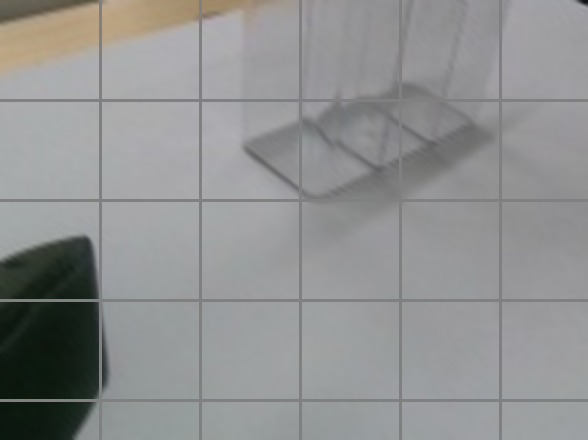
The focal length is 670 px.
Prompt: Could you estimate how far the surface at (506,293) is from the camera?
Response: Around 10.7 inches.

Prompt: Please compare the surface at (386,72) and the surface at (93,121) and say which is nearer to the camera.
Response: The surface at (386,72).

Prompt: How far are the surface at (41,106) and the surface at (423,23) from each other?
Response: Around 7.8 inches.

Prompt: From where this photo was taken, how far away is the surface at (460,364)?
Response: Around 9.6 inches.

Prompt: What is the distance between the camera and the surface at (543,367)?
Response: Around 9.6 inches.

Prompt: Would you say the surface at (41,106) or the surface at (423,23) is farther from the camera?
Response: The surface at (41,106).

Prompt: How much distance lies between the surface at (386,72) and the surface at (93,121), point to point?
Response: Around 6.0 inches.

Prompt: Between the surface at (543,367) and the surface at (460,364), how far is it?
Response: Around 1.3 inches.

